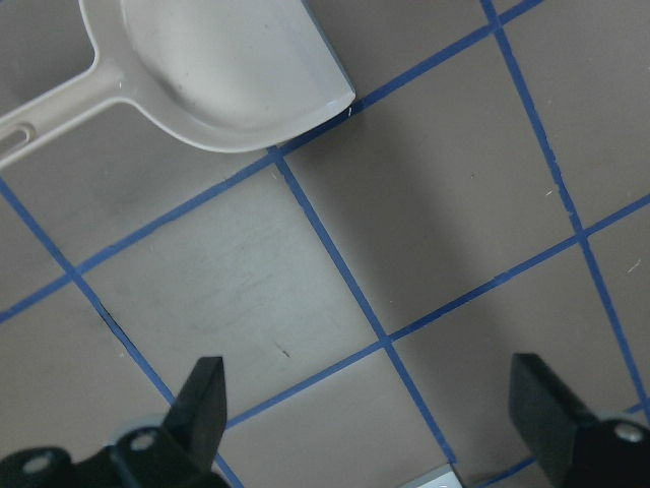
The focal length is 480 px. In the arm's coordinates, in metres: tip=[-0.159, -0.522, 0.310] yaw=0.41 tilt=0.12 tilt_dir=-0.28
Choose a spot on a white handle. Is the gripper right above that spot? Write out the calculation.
White handle: pixel (75, 101)
Spot straight below the gripper: (320, 190)
Error right in the picture ≈ -0.193 m
Error up in the picture ≈ 0.089 m
Picture right, in the arm's axes = (cos(yaw), sin(yaw)) = (cos(0.41), sin(0.41)) = (0.917, 0.399)
Picture up, in the arm's axes = (-sin(yaw), cos(yaw)) = (-0.399, 0.917)
Move = error right × picture right + error up × picture up = -0.193 × (0.917, 0.399) + 0.089 × (-0.399, 0.917) = (-0.212, 0.005) m
Target = tip + move = (-0.159, -0.522) + (-0.212, 0.005) = (-0.371, -0.517) m
Distance to move = √((-0.212)² + 0.005²) = 0.212 m
Lined up (within 0.02 m)? 0.212 ≥ 0.02, so no
